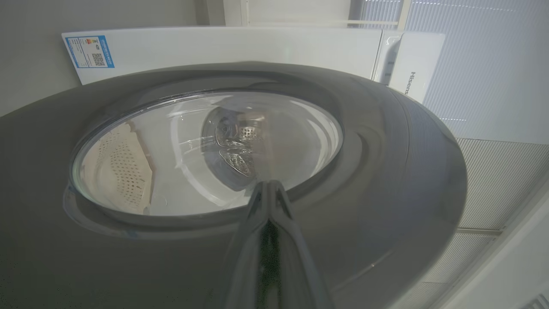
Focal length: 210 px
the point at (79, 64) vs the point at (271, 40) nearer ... the point at (271, 40)
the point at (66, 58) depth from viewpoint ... 416 millimeters
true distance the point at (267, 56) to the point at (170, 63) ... 198 millimeters
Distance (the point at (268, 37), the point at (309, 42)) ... 76 millimeters
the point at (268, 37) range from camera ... 383 millimeters
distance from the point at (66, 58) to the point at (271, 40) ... 436 millimeters
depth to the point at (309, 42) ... 378 millimeters
